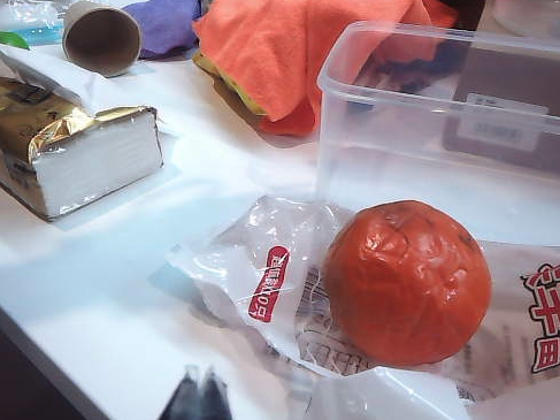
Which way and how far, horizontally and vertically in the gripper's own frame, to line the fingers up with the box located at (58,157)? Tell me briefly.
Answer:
Go 11 cm left and 4 cm down.
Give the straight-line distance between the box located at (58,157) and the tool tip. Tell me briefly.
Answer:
About 26 cm.
